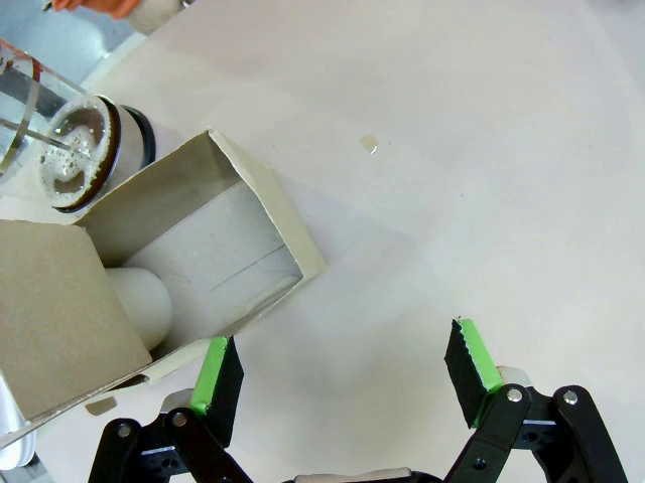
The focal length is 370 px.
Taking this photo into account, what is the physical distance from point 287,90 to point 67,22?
2.211 m

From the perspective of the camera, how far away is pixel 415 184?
235 mm

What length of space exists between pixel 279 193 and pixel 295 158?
0.038 m

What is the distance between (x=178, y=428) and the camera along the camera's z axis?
0.086 m

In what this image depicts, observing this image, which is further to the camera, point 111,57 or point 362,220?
point 111,57

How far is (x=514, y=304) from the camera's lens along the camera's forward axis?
0.222m

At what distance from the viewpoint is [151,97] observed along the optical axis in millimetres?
265

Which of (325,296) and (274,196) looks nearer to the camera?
(274,196)

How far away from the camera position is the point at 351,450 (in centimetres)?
23.2

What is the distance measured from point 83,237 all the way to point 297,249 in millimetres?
114

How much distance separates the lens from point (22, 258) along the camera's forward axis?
4.45 inches

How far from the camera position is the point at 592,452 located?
0.204ft

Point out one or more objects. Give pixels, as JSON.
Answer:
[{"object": "glass jug", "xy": [86, 151]}]

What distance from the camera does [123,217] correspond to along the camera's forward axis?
195mm

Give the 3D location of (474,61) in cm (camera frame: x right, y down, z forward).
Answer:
(11.3, -13.7, 23.1)

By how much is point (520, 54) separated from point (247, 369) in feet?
1.029

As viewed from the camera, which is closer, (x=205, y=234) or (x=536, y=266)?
(x=536, y=266)

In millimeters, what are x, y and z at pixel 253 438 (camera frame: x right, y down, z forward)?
(-51, 142, 242)
